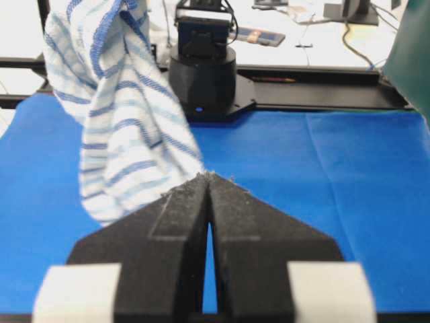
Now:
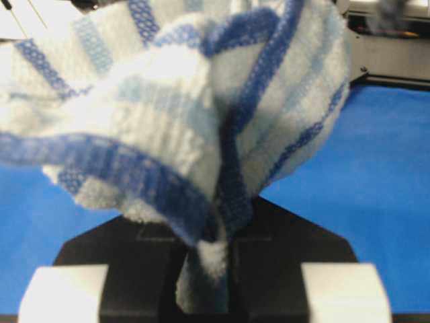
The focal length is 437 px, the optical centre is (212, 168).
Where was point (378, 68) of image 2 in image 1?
[265, 100]
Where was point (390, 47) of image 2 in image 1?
[275, 88]
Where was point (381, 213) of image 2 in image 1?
[263, 183]
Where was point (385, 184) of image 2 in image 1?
[266, 167]
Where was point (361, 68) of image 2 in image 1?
[251, 99]
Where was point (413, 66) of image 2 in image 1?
[290, 98]
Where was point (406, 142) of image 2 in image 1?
[282, 142]
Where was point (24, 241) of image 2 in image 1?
[0, 219]
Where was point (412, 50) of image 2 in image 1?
[290, 89]
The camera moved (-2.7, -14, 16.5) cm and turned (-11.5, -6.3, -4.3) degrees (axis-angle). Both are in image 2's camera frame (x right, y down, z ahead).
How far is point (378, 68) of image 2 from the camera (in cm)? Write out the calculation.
Same point in image 1: (265, 100)
Lens distortion: small
Corrected for the turn = (265, 100) rotated by (11.5, 6.3, 4.3) degrees = (328, 10)
Shift in y = 10 - 68 = -58 px
Pixels from centre = 10 - 168 = -158 px
Depth = (focal length * move down - pixels from centre * move ahead) / shift = (437 * (-14) - (-158) * 16.5) / (-58) = (-6118 - (-2607)) / (-58) = -3511 / (-58) = 60.5 cm
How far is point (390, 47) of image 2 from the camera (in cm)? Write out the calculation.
Same point in image 1: (275, 88)
Lens distortion: small
Corrected for the turn = (275, 88) rotated by (11.5, 6.3, 4.3) degrees = (340, -3)
Shift in x = 340 - 390 = -50 px
Pixels from centre = 340 - 212 = 128 px
Depth = (focal length * move right - pixels from centre * move ahead) / shift = (437 * (-2.7) - 128 * 16.5) / (-50) = (-1179.9 - 2112) / (-50) = -3291.9 / (-50) = 65.8 cm
